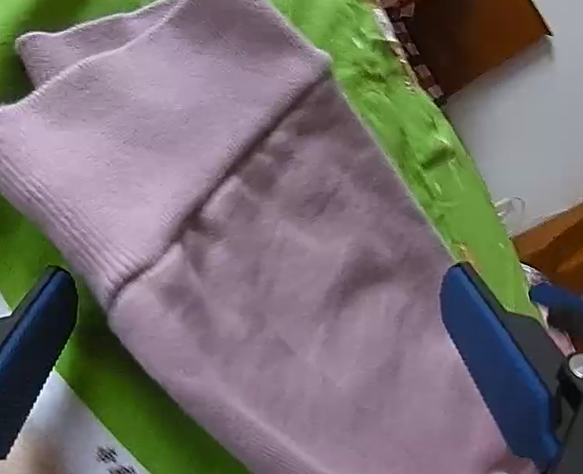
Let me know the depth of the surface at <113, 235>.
approximately 10.7 cm
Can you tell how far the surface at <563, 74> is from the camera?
approximately 136.6 cm
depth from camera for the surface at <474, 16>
approximately 137.3 cm
